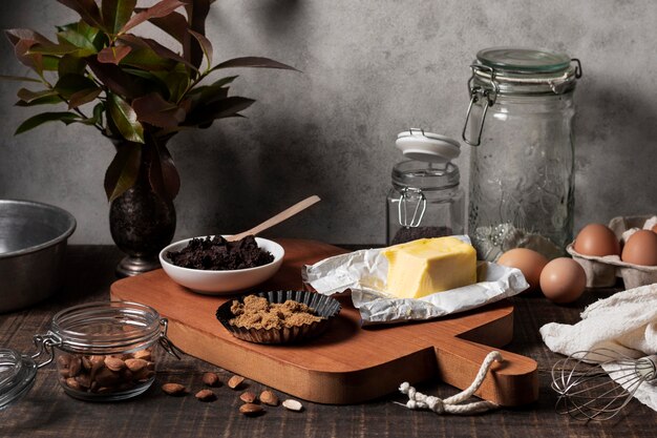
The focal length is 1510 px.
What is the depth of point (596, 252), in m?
1.62
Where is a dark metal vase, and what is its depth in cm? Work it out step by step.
Position in the image: (141, 227)
Opposite edges: (136, 274), (144, 166)
Size in the image = √((144 − 136)² + (274 − 166)²) = 108 px
True size ≈ 11.9 cm
Distance from the camera = focal length × true size / size in the image = 1510 × 11.9 / 108 = 166.4 cm
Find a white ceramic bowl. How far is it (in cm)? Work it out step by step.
Position in the image: (221, 276)
Opposite edges: (167, 274), (279, 267)
Size in the image = √((279 − 167)² + (274 − 267)²) = 112 px
True size ≈ 11.5 cm
Distance from the camera = focal length × true size / size in the image = 1510 × 11.5 / 112 = 155.0 cm
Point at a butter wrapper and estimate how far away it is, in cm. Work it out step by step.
Position in the image: (406, 310)
Opposite edges: (303, 280), (528, 287)
Size in the image = √((528 − 303)² + (287 − 280)²) = 225 px
True size ≈ 22.9 cm
Distance from the camera = focal length × true size / size in the image = 1510 × 22.9 / 225 = 153.7 cm
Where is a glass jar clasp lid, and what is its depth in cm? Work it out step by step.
Position in the image: (495, 89)
Opposite edges: (468, 106), (580, 62)
Size in the image = √((580 − 468)² + (106 − 62)²) = 120 px
True size ≈ 13.1 cm
Distance from the camera = focal length × true size / size in the image = 1510 × 13.1 / 120 = 164.8 cm
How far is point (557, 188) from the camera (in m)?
1.69
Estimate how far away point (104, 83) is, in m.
1.55
